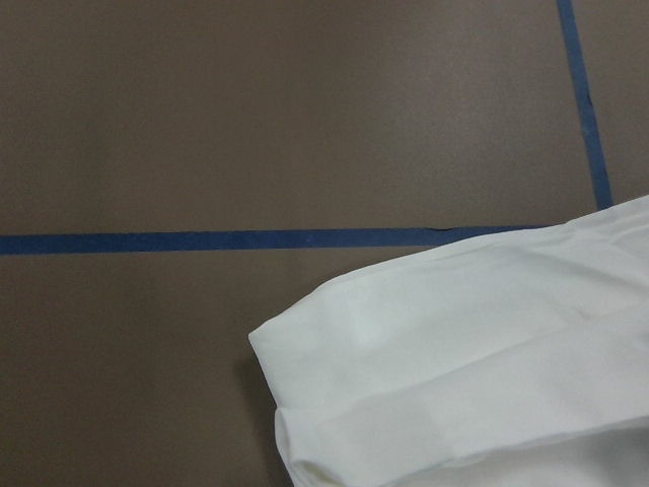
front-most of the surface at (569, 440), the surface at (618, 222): The surface at (569, 440)
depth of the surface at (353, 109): 27.0 centimetres
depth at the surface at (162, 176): 25.3 centimetres
